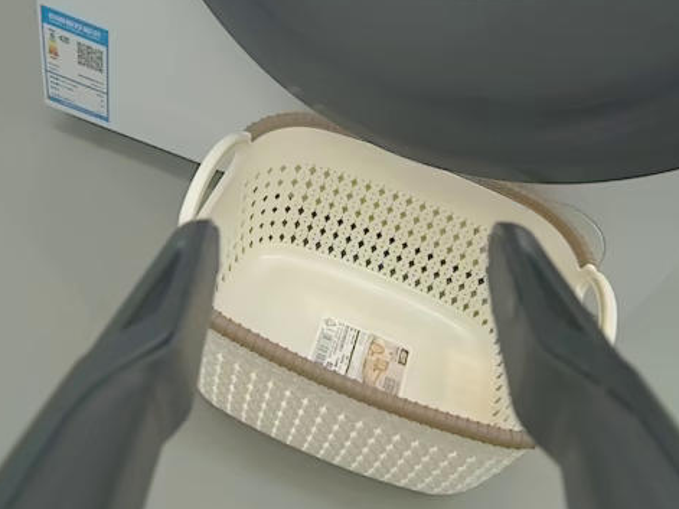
Please identify which of the spot at pixel (392,359) and the spot at pixel (329,434) is nearest the camera.
(A) the spot at pixel (392,359)
(B) the spot at pixel (329,434)
(B) the spot at pixel (329,434)

Find which of the spot at pixel (299,319) and the spot at pixel (663,72) lies farther from the camera.
(A) the spot at pixel (299,319)
(B) the spot at pixel (663,72)
(A) the spot at pixel (299,319)

how far the spot at pixel (329,434) from the washing machine door at (580,71)
(A) 0.405 metres
(B) 0.590 metres
(C) 0.279 metres
(C) 0.279 metres

depth of the washing machine door at (580,71)
(A) 0.804 metres
(B) 1.516 metres
(C) 2.856 metres
(D) 0.427 metres
(D) 0.427 metres

I need to know if the spot at pixel (545,493) is closer than 1 metre to the camera.
(A) No
(B) Yes
(B) Yes

In three-dimensional space, how far apart are the spot at pixel (392,359) and the spot at pixel (299,319)?
(A) 0.085 metres
(B) 0.183 metres
(C) 0.125 metres
(D) 0.058 metres
(A) 0.085 metres

